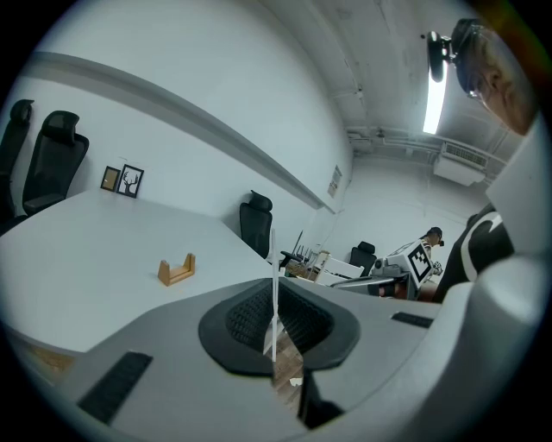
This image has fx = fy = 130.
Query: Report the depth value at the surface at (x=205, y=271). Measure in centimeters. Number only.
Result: 38
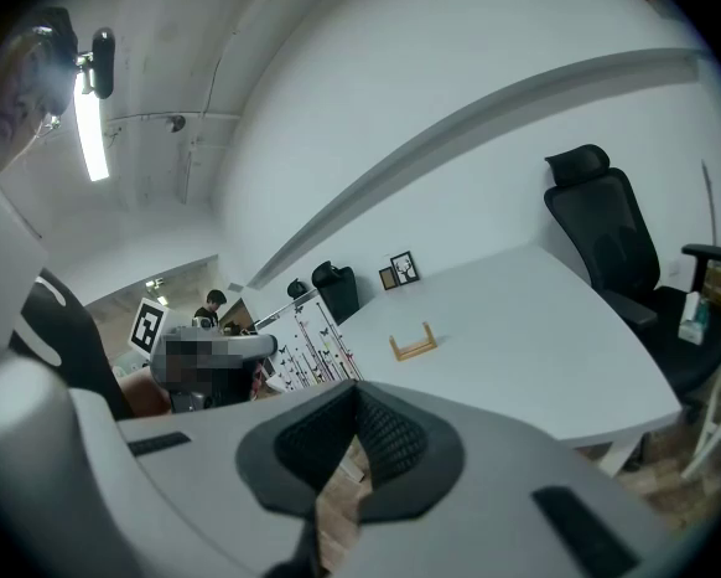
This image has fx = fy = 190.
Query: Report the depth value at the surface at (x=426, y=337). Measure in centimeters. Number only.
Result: 44
